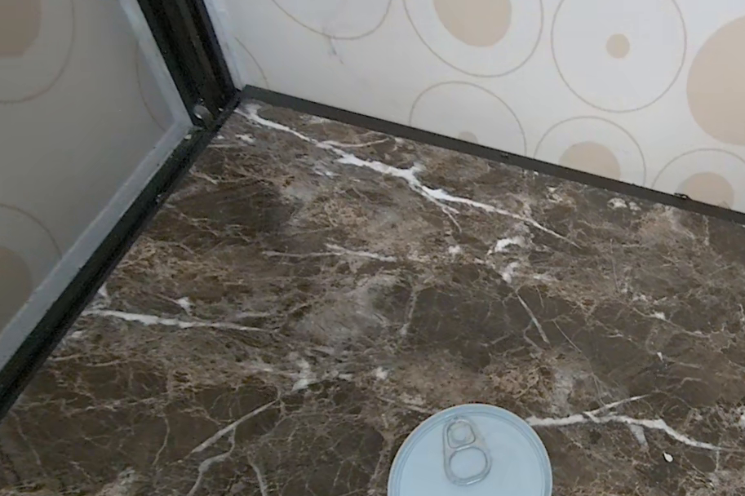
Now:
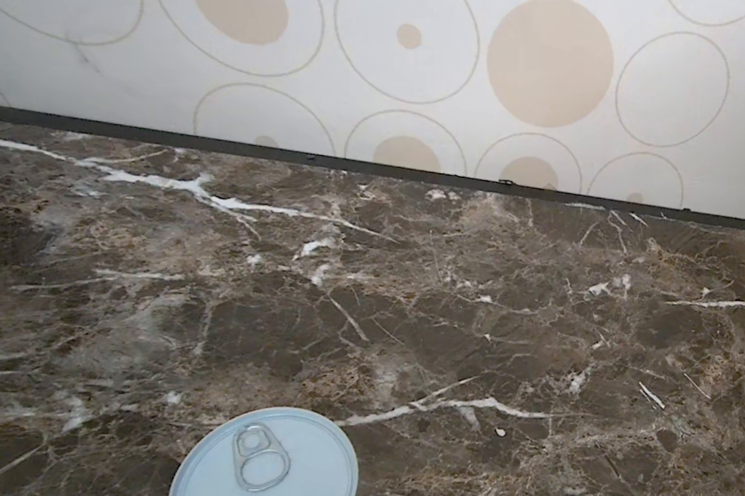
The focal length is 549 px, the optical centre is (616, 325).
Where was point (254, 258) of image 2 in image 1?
[455, 248]
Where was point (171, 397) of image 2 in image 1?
[379, 372]
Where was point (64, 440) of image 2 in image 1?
[293, 398]
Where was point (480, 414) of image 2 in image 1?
[649, 435]
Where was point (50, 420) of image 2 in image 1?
[283, 378]
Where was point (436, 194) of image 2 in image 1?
[617, 203]
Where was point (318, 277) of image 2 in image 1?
[508, 274]
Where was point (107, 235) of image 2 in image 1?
[337, 213]
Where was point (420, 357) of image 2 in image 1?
[595, 367]
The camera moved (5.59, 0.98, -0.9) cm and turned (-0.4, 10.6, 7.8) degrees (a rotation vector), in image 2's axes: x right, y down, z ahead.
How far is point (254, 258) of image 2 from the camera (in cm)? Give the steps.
Match in image 1: (455, 248)
Lens distortion: small
Without the rotation = (455, 248) rotated by (0.4, -10.6, -7.8) degrees = (327, 270)
Shift in x = 327 - 254 = 73 px
Pixels from centre = 327 - 616 = -289 px
Depth = (focal length * move right - pixels from centre * move ahead) / shift = (549 * 5.59 - (-289) * (-0.9)) / 73 = (3068.91 - 260.1) / 73 = 2808.81 / 73 = 38.5 cm
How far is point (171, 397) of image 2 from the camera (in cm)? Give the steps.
Match in image 1: (379, 372)
Lens distortion: small
Without the rotation = (379, 372) rotated by (0.4, -10.6, -7.8) degrees = (257, 415)
Shift in x = 257 - 171 = 86 px
Pixels from centre = 257 - 616 = -359 px
Depth = (focal length * move right - pixels from centre * move ahead) / shift = (549 * 5.59 - (-359) * (-0.9)) / 86 = (3068.91 - 323.1) / 86 = 2745.81 / 86 = 31.9 cm
